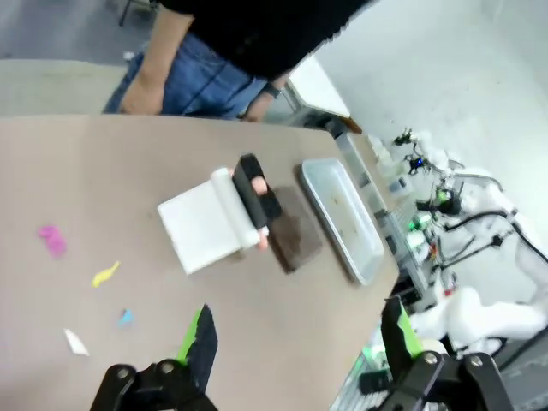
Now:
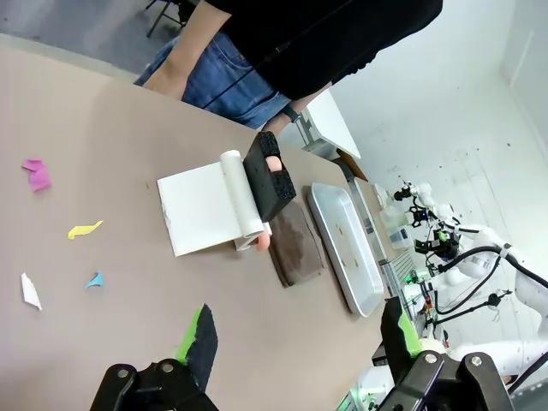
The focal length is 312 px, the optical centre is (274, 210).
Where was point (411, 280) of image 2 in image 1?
[414, 227]
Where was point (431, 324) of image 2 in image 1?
[438, 269]
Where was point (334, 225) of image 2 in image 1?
[329, 197]
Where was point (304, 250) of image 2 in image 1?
[302, 233]
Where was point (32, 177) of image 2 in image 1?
[49, 242]
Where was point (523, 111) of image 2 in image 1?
[510, 49]
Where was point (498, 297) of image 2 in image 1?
[501, 238]
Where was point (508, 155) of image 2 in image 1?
[499, 93]
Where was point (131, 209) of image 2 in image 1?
[140, 242]
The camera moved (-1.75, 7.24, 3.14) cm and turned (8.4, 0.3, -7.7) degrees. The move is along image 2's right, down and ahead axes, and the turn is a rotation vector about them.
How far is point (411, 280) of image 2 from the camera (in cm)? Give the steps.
Same point in image 1: (414, 227)
Lens distortion: too large to triangulate
Depth ≈ 214.7 cm
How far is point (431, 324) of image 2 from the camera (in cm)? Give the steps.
Same point in image 1: (438, 269)
Lens distortion: too large to triangulate
Depth ≈ 213.7 cm
